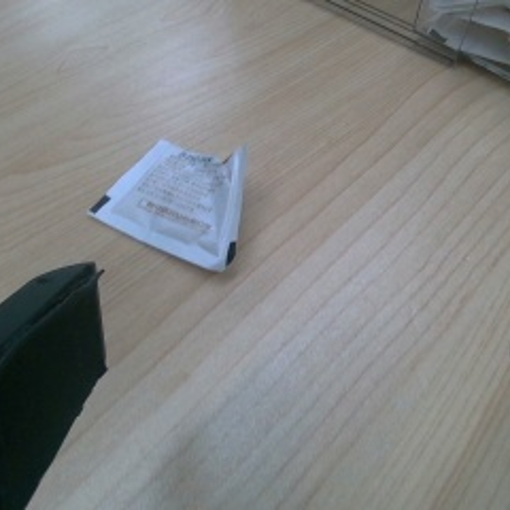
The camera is 15 cm above the table.
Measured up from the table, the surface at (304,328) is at 0 cm.
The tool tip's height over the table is 5 cm.
